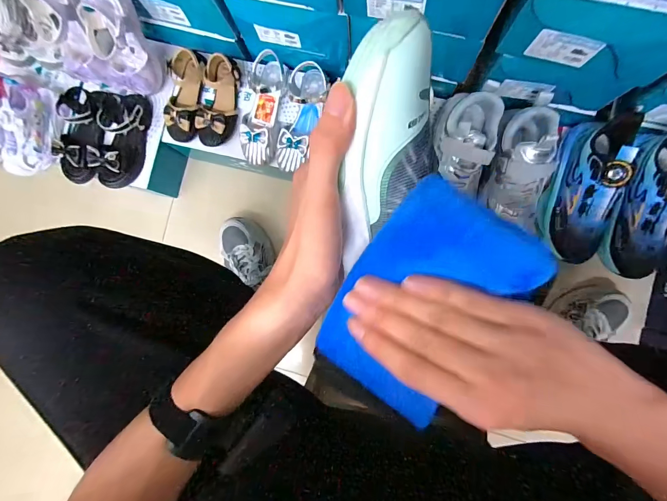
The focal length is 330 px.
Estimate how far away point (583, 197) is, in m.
0.49
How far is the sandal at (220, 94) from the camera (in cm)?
65.7
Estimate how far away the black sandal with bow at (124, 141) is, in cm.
68.8
